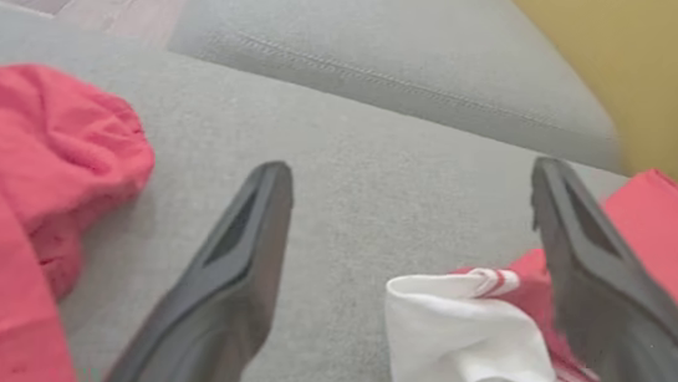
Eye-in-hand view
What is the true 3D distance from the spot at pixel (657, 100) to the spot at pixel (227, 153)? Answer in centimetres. Close to 64.0 cm.
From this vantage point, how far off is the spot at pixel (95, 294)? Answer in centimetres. Around 25.4 cm.
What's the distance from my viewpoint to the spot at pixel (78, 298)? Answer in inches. Approximately 9.9 in.
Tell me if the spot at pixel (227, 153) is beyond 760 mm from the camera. No
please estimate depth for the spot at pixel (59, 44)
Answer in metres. Roughly 0.423 m.
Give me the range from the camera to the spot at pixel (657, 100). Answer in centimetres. It's roughly 76.0 cm from the lens.
